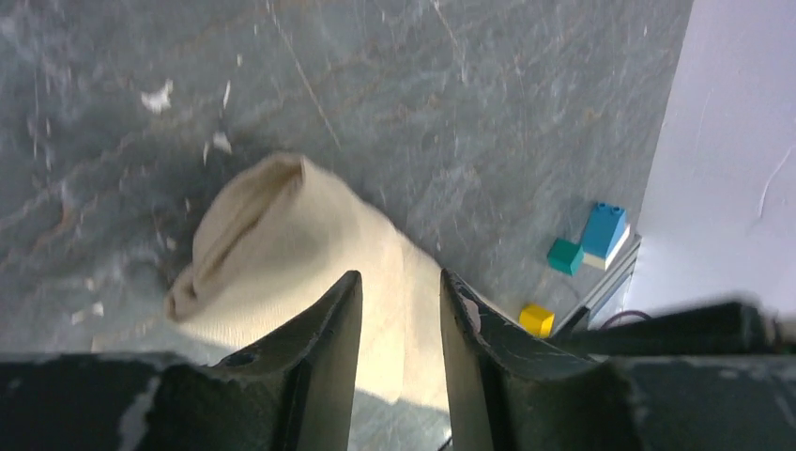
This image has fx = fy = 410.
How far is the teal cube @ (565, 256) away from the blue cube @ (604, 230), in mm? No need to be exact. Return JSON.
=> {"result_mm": 85}
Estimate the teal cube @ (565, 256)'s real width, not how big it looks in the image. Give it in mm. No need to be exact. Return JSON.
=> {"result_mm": 33}
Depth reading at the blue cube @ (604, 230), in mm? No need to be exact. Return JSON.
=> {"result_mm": 456}
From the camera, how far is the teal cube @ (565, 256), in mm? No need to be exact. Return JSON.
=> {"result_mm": 406}
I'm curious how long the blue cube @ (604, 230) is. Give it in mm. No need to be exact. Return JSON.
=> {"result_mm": 59}
